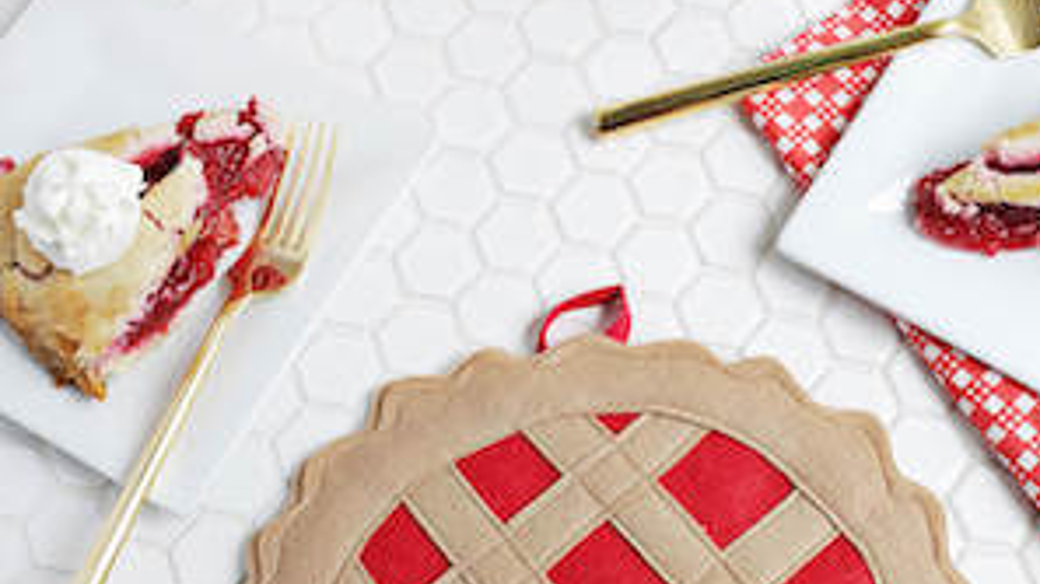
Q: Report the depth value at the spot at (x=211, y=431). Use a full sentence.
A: The spot at (x=211, y=431) has a depth from the camera of 0.772 metres.
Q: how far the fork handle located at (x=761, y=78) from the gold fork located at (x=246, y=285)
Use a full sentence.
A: The estimated distance from the gold fork located at (x=246, y=285) to the fork handle located at (x=761, y=78) is 0.175 metres.
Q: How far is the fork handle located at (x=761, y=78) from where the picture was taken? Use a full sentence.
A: By my estimate, the fork handle located at (x=761, y=78) is 0.804 metres from the camera.
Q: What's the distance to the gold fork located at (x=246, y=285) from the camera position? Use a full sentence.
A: Seen from the camera, the gold fork located at (x=246, y=285) lies at a depth of 0.783 metres.
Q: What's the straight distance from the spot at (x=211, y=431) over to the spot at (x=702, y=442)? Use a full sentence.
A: Between the spot at (x=211, y=431) and the spot at (x=702, y=442), the distance is 0.149 metres.
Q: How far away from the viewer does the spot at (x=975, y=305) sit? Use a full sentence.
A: The distance between the lens and the spot at (x=975, y=305) is 0.785 metres.
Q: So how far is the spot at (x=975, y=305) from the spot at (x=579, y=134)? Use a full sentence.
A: The spot at (x=975, y=305) and the spot at (x=579, y=134) sit about 0.140 metres from each other.
